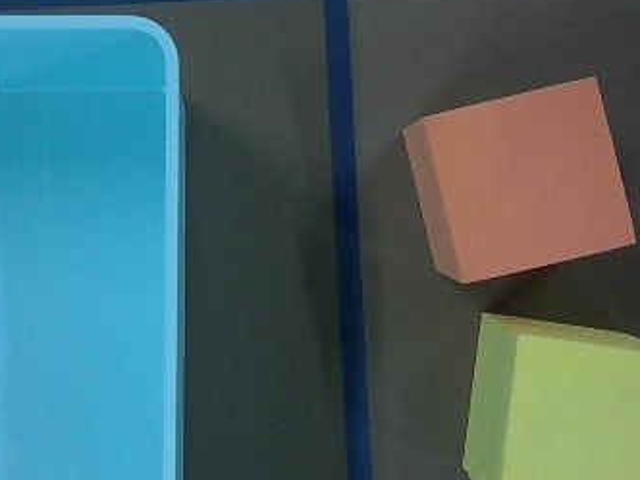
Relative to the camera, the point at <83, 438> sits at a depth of 37.5 cm.
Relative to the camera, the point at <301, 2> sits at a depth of 37.3 cm.
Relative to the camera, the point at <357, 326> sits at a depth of 38.1 cm.
